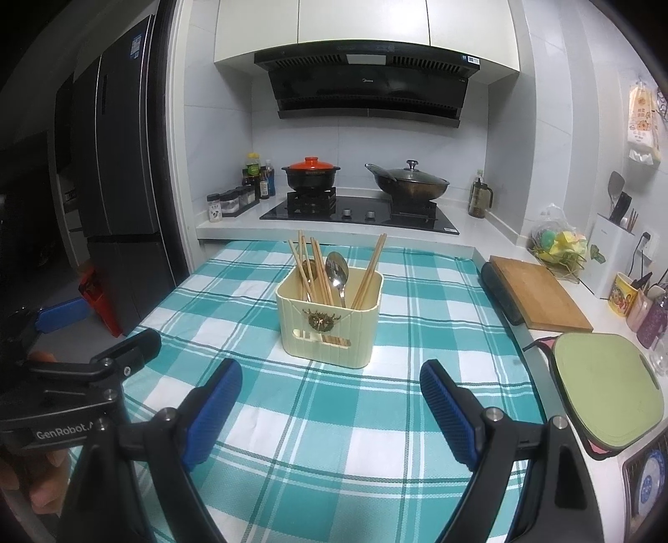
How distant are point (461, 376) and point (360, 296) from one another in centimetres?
23.5

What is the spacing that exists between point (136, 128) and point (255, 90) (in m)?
0.697

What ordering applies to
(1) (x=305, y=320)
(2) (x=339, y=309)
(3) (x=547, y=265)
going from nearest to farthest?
1. (2) (x=339, y=309)
2. (1) (x=305, y=320)
3. (3) (x=547, y=265)

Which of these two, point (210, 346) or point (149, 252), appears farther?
point (149, 252)

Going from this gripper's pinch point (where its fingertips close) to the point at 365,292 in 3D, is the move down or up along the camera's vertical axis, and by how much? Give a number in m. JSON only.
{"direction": "up", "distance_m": 0.031}

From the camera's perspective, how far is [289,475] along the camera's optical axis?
25.6 cm

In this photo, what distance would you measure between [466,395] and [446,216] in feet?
3.581

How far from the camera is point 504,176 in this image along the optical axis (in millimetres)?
840

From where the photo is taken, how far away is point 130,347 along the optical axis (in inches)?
4.00

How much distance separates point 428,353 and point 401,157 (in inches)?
41.62

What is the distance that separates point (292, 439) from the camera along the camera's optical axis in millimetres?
304

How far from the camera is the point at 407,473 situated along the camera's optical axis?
0.255 metres

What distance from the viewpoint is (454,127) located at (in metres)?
0.939

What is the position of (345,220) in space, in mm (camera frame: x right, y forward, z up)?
(55, 897, 246)

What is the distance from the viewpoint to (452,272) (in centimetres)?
69.8

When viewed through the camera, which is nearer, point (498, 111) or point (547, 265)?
point (547, 265)

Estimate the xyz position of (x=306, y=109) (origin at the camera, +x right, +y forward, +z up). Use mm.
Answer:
(-113, 998, 852)

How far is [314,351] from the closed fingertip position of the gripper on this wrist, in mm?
297

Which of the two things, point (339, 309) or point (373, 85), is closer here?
point (339, 309)

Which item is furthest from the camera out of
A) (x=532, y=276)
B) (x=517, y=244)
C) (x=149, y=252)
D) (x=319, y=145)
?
(x=319, y=145)

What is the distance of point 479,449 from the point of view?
63 millimetres

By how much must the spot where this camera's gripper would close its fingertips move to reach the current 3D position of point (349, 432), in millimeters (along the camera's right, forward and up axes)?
(26, 185, -162)

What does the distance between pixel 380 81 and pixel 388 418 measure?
1180 mm

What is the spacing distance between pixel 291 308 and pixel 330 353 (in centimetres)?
10.0

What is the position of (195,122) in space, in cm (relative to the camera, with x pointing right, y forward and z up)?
(-51.4, 72.6, 63.4)

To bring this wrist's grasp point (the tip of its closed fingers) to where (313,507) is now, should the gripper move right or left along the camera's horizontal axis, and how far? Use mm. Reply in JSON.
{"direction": "left", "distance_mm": 20}

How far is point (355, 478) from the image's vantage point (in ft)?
0.836
